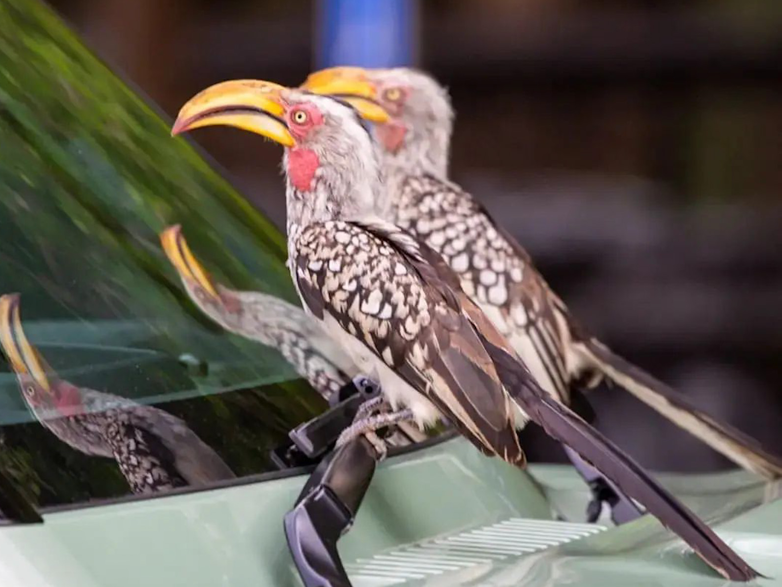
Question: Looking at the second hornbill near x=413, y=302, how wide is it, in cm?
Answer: about 11.8 cm

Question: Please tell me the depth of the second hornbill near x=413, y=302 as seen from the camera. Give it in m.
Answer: about 1.233 m

